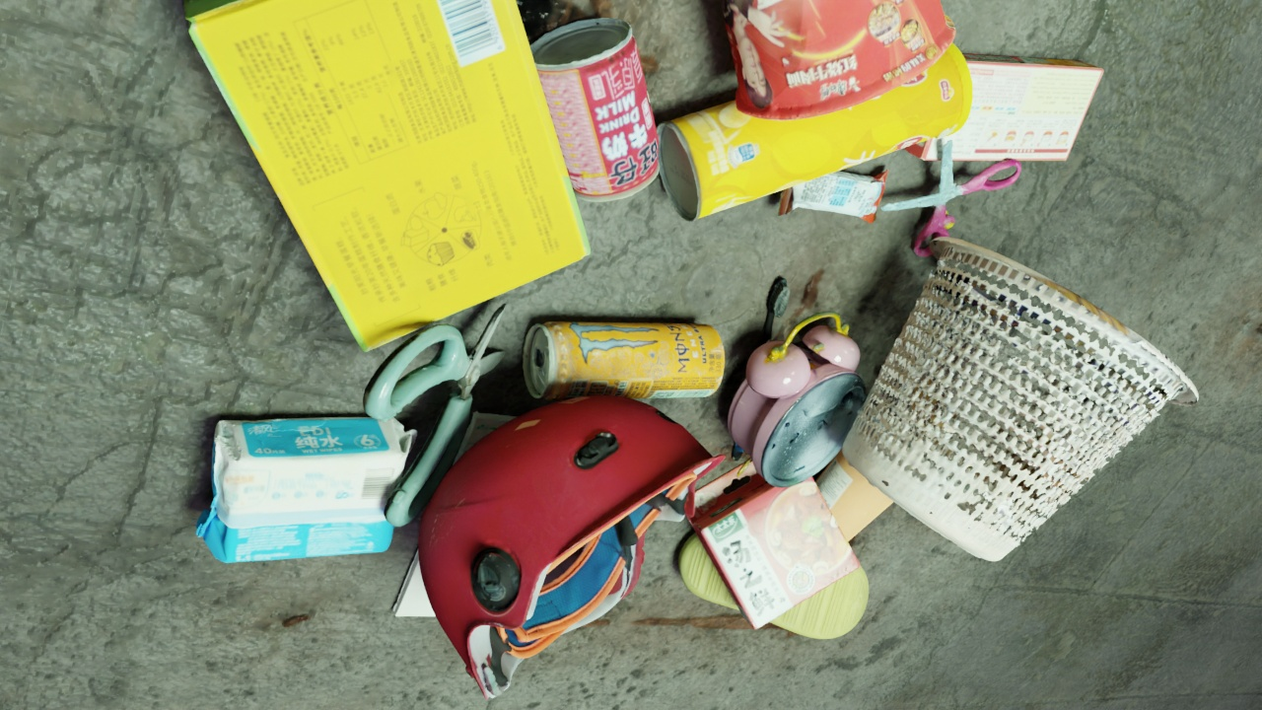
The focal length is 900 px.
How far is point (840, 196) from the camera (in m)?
0.678
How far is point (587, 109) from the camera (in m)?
0.526
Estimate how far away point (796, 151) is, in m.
0.589
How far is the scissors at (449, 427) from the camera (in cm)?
60.1
